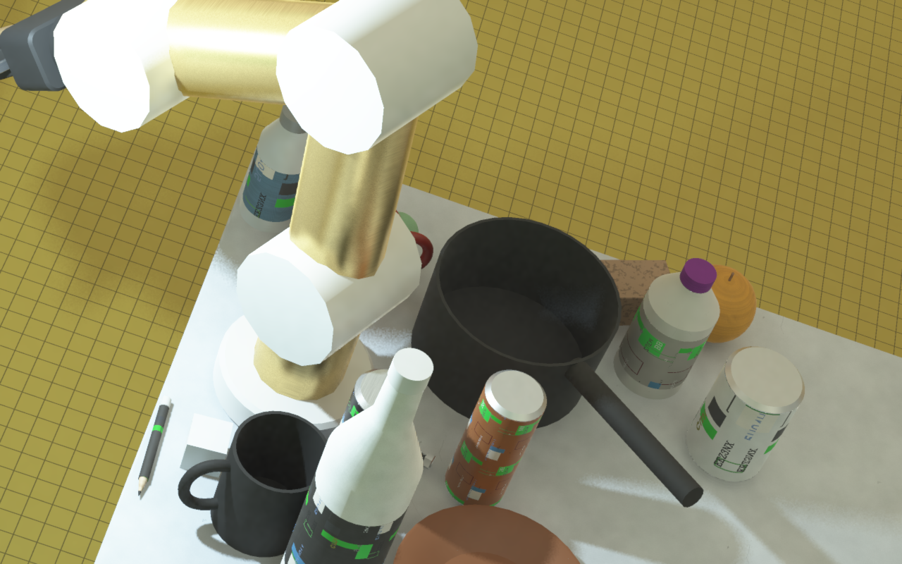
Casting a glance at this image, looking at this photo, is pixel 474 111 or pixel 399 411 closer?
pixel 399 411

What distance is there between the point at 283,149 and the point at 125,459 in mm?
727

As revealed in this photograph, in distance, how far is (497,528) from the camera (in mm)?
2022

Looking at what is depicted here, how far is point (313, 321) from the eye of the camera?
1.916 meters

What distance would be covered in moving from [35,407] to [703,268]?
0.959 m

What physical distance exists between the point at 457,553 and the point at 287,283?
279 mm

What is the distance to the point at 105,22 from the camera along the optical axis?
1.825m

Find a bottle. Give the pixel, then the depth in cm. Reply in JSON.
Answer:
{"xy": [274, 175], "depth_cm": 213.5}

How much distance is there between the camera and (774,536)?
2.116 metres

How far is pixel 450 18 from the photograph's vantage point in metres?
1.793

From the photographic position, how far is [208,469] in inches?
74.86

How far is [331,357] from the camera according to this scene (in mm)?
1989

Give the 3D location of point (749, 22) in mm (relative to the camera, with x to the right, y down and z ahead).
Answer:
(442, -385, 3550)

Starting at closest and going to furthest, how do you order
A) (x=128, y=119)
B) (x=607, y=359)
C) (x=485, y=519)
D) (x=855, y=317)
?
(x=128, y=119) → (x=485, y=519) → (x=607, y=359) → (x=855, y=317)

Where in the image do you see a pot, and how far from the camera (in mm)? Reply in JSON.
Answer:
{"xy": [533, 319], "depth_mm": 2202}

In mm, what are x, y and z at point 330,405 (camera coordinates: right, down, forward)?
(-102, 105, 2031)

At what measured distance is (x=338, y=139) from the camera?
1790 millimetres

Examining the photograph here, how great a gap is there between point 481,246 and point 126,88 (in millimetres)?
438

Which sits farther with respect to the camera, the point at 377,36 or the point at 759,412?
the point at 759,412
